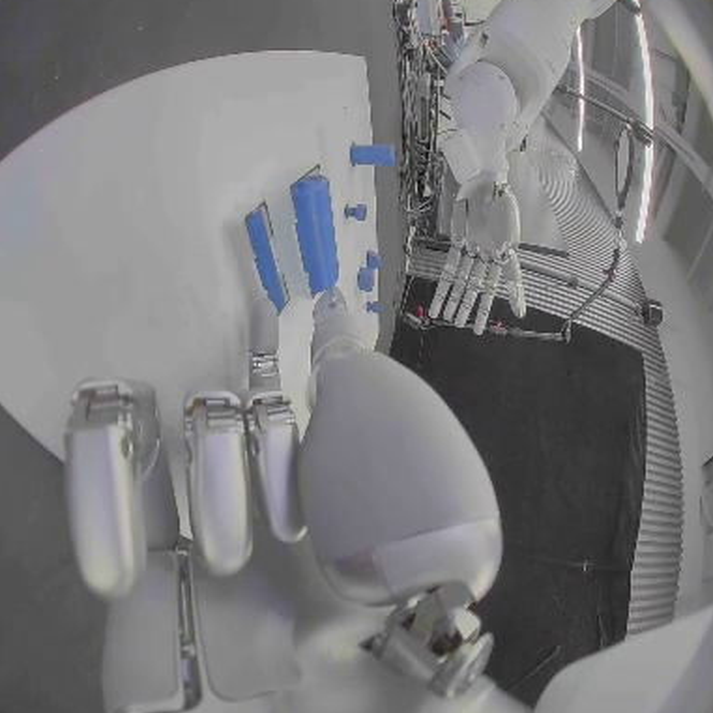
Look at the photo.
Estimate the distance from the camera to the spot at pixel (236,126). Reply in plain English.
Along the camera's viewing axis, the spot at pixel (236,126) is 10.3 cm out.
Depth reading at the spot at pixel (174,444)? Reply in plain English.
The spot at pixel (174,444) has a depth from the camera of 10.1 cm.
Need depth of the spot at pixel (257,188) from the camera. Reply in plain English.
From the viewpoint of this photo, the spot at pixel (257,188) is 12.7 cm away.
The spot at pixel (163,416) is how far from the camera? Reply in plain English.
The distance from the camera to the spot at pixel (163,416) is 9.4 cm.
